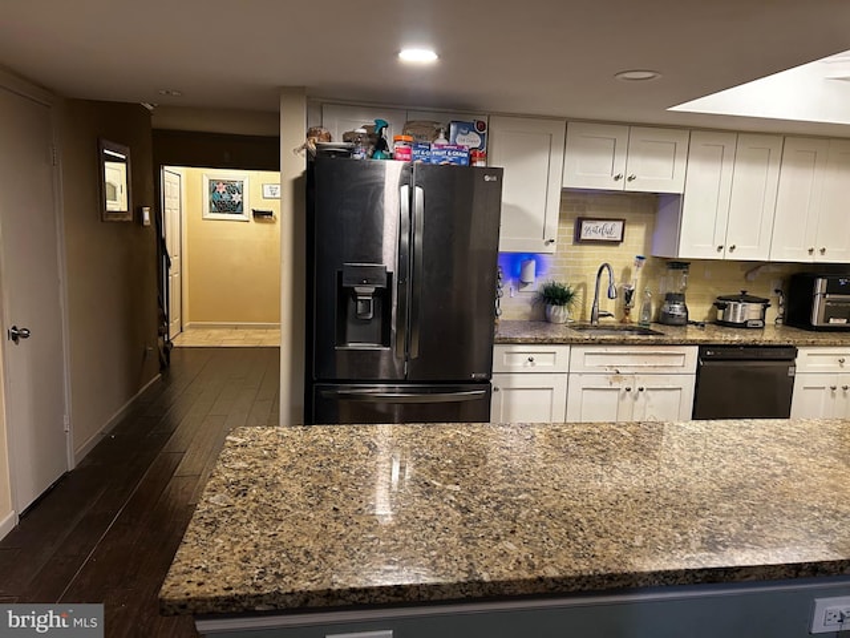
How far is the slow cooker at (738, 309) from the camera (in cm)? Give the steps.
Opposite edges: (713, 303), (770, 306)
True size ~ 38.2 cm
Size in the image = sqrt((770 - 713)**2 + (306 - 303)**2) = 57 px
Focal length ~ 610 px
Depth = focal length * true size / size in the image = 610 * 38.2 / 57 = 408.8 cm
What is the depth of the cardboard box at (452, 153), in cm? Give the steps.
Opposite edges: (429, 153), (470, 155)
True size ~ 20.7 cm
Size in the image = sqrt((470 - 429)**2 + (155 - 153)**2) = 41 px
Depth = focal length * true size / size in the image = 610 * 20.7 / 41 = 308.0 cm
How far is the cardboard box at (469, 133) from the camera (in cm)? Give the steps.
Opposite edges: (446, 134), (486, 134)
True size ~ 22.3 cm
Size in the image = 486 - 446 = 40 px
Depth = focal length * true size / size in the image = 610 * 22.3 / 40 = 340.1 cm
